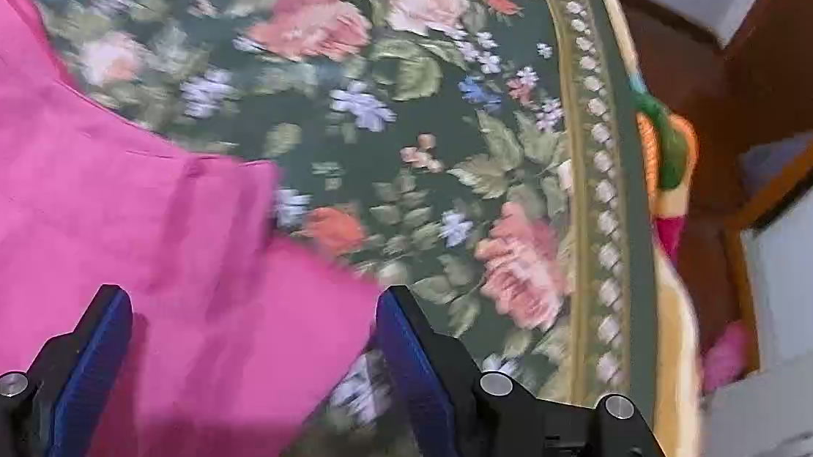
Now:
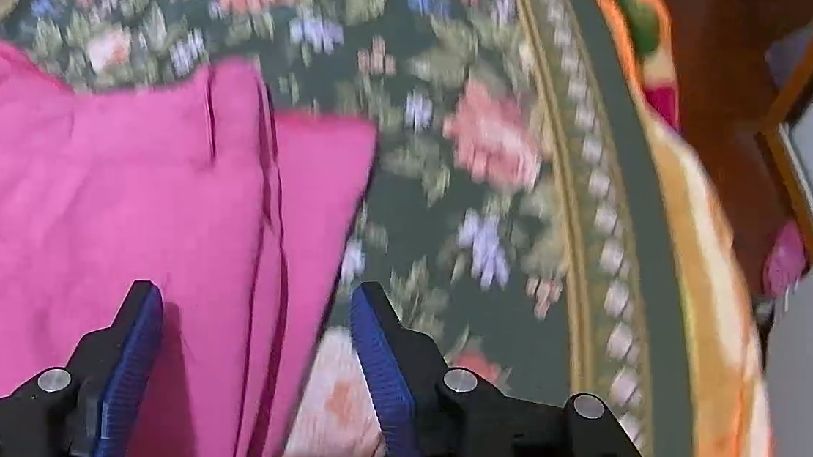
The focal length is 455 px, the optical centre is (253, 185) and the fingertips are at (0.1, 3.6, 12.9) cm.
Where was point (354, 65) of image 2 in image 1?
[398, 161]
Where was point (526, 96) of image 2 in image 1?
[560, 223]
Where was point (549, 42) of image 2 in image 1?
[590, 162]
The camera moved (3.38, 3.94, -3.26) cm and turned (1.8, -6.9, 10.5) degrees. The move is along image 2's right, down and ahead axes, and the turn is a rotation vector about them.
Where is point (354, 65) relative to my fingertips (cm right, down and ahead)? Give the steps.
Match in image 1: (398, 161)
Lens distortion: small
Without the rotation = (398, 161) rotated by (-1.8, 6.9, -10.5) degrees = (454, 142)
Parallax in x = 454 - 354 = 100 px
Pixels from centre = 454 - 253 = 201 px
Depth = (focal length * move right - pixels from centre * move ahead) / parallax = (455 * 3.38 - 201 * (-3.26)) / 100 = (1537.9 - (-655.26)) / 100 = 2193.16 / 100 = 21.9 cm
Right of the camera ≈ 5.1 cm
Down from the camera ≈ -6.0 cm
From the fingertips = (right, down, depth) - fingertips = (5.1, -6.0, 21.9) - (0.1, 3.6, 12.9) = (5.0, -9.6, 9.0) cm
Between the fingers? no
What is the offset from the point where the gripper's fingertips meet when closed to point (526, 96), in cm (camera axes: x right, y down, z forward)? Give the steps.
Match in image 1: (560, 223)
Lens distortion: too large to triangulate
Estimated depth ≈ 19.8 cm
Right of the camera ≈ 13.9 cm
Down from the camera ≈ -4.5 cm
From the fingertips = (right, down, depth) - fingertips = (13.9, -4.5, 19.8) - (0.1, 3.6, 12.9) = (13.8, -8.1, 6.9) cm
Between the fingers? no
